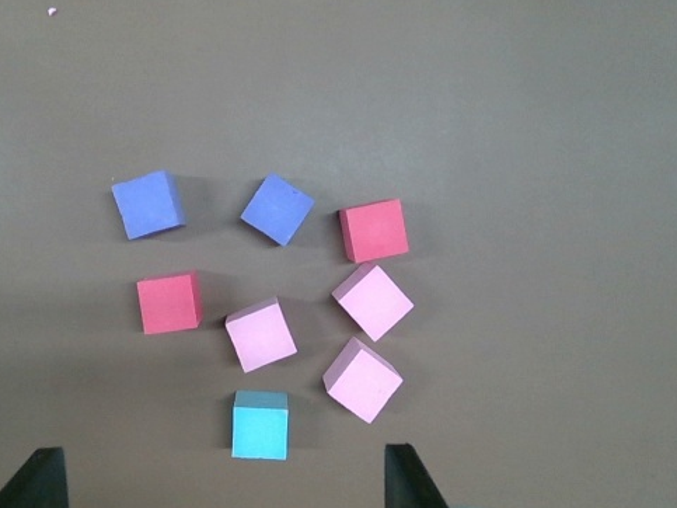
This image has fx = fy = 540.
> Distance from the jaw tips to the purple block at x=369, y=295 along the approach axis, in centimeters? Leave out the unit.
42.7
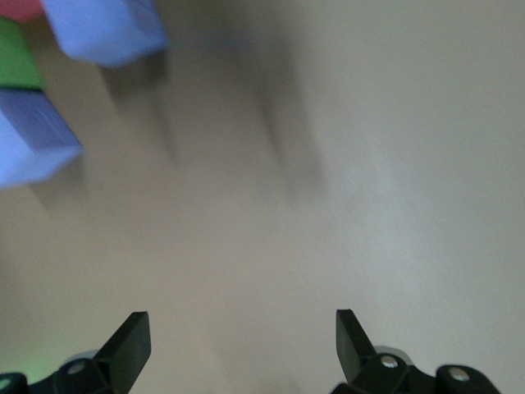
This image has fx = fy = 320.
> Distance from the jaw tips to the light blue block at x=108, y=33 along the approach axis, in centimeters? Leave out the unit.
8.4
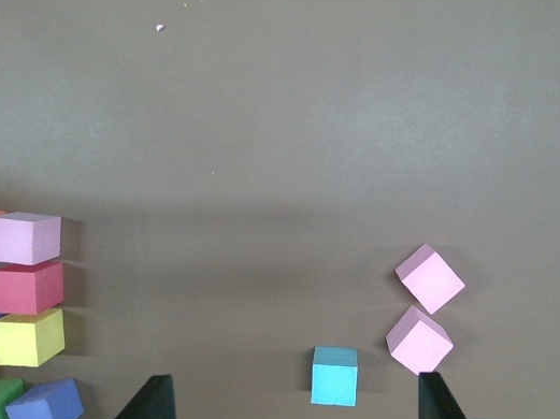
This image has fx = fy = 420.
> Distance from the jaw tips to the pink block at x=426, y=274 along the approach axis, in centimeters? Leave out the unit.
37.0
